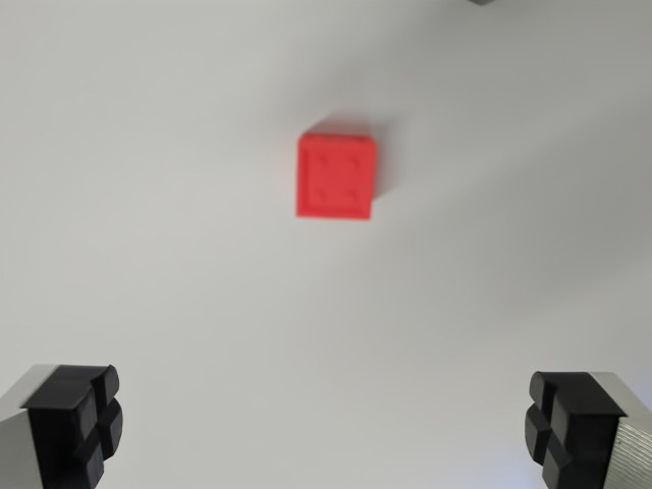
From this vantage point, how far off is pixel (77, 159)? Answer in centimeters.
40.7
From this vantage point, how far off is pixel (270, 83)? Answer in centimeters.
38.9
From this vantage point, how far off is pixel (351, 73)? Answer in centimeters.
38.6
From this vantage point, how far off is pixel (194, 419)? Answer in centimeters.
47.6
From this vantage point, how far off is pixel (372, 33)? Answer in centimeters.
37.8
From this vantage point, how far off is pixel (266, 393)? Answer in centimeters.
46.8
